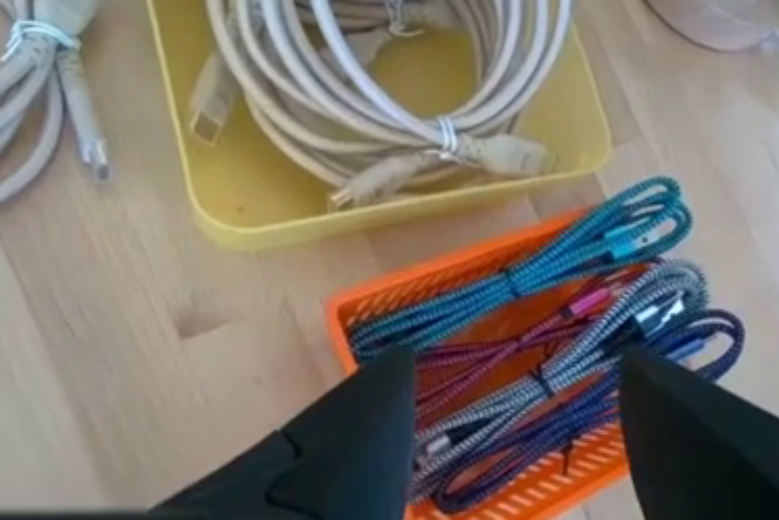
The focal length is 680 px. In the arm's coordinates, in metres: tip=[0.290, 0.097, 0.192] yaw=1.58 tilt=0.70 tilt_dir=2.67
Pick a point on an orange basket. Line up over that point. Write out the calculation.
Orange basket: pixel (514, 512)
Spot straight below the gripper: (310, 408)
Error right in the picture ≈ 0.077 m
Error up in the picture ≈ -0.041 m
Picture right, in the arm's axes = (cos(yaw), sin(yaw)) = (cos(1.58), sin(1.58)) = (-0.009, 1.000)
Picture up, in the arm's axes = (-sin(yaw), cos(yaw)) = (-1.000, -0.009)
Move = error right * picture right + error up * picture up = 0.077 * (-0.009, 1.000) + (-0.041) * (-1.000, -0.009) = (0.040, 0.077) m
Goal = tip + move = (0.290, 0.097) + (0.040, 0.077) = (0.330, 0.174) m
Length of the move = sqrt(0.040^2 + 0.077^2) = 0.087 m
Lined up before the move (within 0.02 m)? 0.087 >= 0.02, so no
